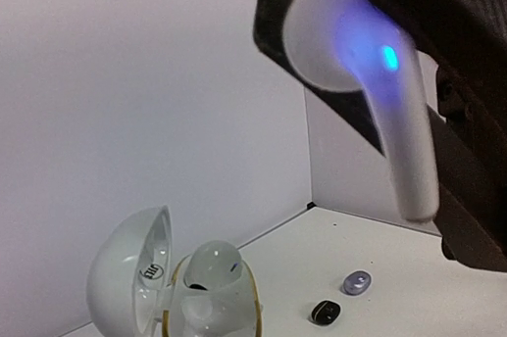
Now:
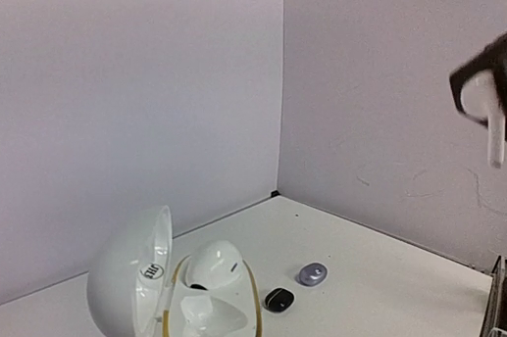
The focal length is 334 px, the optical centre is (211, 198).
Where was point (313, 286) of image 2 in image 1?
[358, 295]
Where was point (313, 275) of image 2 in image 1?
[357, 284]
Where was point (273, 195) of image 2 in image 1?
[309, 207]
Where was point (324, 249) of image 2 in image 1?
[365, 256]
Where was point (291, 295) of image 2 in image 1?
[337, 306]
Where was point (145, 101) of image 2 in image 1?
[170, 128]
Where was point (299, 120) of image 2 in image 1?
[325, 128]
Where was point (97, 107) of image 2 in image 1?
[123, 139]
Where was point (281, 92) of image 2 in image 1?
[304, 103]
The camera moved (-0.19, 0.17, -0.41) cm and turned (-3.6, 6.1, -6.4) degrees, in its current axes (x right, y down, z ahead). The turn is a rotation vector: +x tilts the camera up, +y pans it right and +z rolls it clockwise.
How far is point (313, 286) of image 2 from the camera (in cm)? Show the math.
Same point in image 1: (358, 295)
Lens distortion: too large to triangulate
Depth ≈ 63.7 cm
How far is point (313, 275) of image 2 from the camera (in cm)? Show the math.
Same point in image 1: (357, 284)
Lens distortion: too large to triangulate
Depth ≈ 64.2 cm
